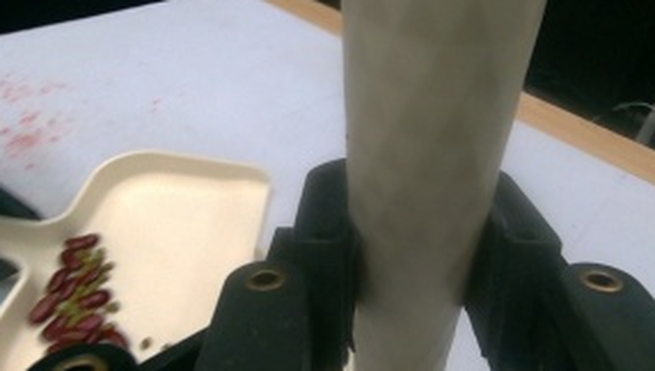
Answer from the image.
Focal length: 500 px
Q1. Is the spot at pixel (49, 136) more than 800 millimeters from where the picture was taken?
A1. no

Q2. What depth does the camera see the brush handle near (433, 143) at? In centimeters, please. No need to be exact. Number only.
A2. 7

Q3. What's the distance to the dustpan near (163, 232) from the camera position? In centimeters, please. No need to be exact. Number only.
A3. 31

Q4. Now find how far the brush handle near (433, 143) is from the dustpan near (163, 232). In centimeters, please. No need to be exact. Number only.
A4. 27

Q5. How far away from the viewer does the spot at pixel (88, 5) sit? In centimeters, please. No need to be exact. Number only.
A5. 118

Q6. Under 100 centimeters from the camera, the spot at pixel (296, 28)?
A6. yes

